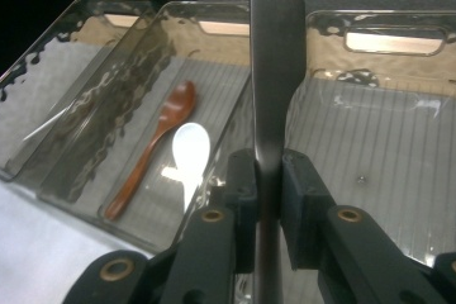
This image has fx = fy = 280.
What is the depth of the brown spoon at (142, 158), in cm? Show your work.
Actual size ~ 17.9 cm
Endpoints: (105, 215), (193, 83)
Size in the image = sqrt((193 - 105)**2 + (215 - 83)**2) = 159 px
Depth = focal length * actual size / size in the image = 280 * 17.9 / 159 = 31.5 cm
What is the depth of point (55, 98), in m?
0.42
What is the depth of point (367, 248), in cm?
5.6
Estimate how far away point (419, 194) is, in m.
0.23
